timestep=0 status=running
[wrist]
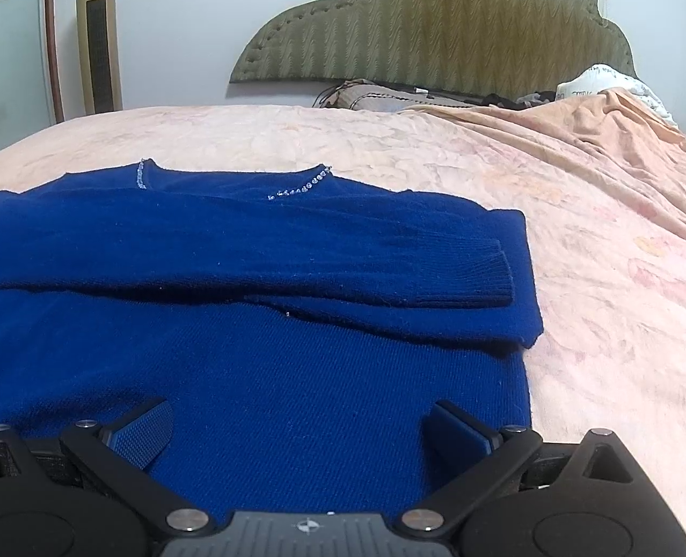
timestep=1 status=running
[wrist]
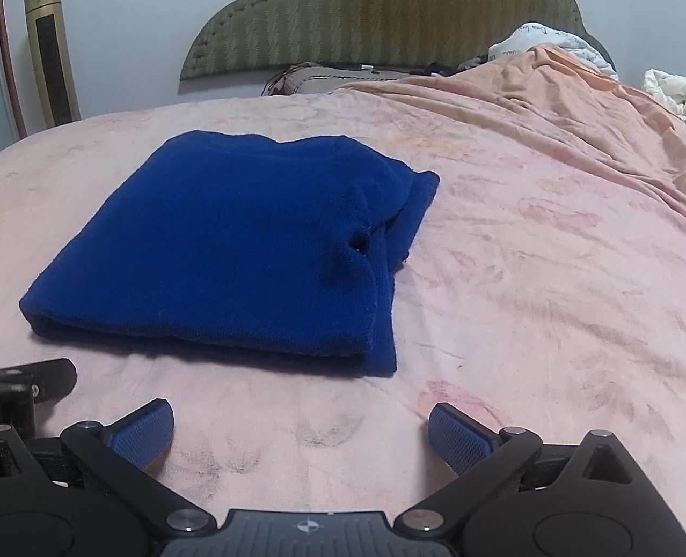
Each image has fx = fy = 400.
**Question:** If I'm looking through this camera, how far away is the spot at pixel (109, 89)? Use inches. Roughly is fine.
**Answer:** 49

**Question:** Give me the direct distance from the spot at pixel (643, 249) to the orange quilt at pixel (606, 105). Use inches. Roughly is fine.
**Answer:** 18

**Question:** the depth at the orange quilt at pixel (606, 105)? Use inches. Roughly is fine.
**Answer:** 22

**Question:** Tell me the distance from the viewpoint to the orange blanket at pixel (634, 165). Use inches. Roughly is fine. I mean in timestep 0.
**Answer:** 20

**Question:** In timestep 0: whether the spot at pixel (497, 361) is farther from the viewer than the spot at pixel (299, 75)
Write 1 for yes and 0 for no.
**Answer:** 0

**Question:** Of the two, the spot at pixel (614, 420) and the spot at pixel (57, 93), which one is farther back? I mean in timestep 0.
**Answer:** spot at pixel (57, 93)

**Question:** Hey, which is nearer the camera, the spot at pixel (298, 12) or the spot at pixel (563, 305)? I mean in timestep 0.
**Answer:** spot at pixel (563, 305)

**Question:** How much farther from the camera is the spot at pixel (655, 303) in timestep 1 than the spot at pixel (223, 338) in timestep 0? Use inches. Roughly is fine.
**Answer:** 2

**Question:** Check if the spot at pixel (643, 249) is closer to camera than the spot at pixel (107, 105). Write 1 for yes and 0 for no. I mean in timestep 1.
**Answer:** 1

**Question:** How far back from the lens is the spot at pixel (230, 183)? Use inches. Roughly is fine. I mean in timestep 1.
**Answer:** 10

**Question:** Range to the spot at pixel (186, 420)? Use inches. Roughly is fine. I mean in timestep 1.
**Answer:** 6

